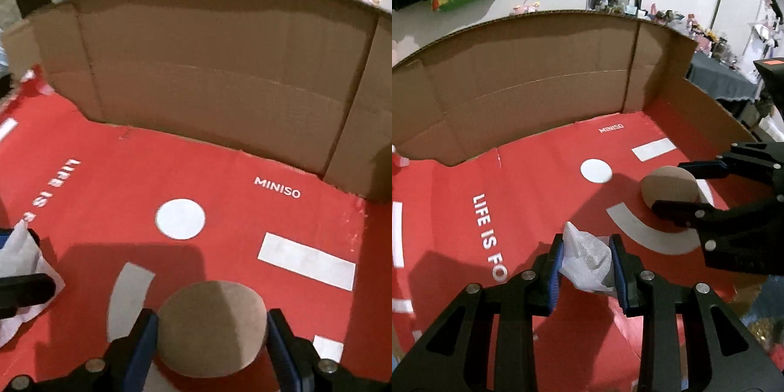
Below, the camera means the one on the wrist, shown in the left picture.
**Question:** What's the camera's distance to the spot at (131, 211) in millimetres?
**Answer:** Roughly 181 mm

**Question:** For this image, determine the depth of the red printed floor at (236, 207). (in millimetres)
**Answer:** Roughly 180 mm

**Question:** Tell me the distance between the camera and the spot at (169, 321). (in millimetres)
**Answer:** Roughly 108 mm

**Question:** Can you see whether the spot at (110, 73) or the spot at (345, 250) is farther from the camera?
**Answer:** The spot at (110, 73)

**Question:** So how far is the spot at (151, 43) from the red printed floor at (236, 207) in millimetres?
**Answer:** Roughly 137 mm

